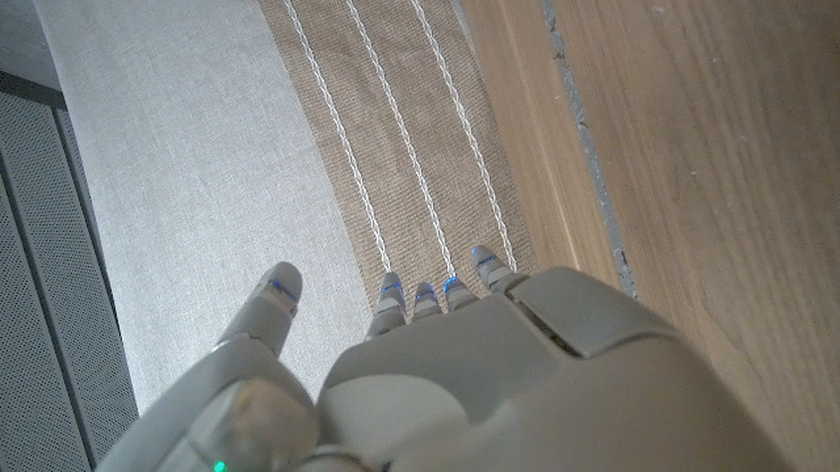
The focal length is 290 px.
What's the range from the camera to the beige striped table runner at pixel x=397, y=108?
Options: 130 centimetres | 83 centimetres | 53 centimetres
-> 53 centimetres
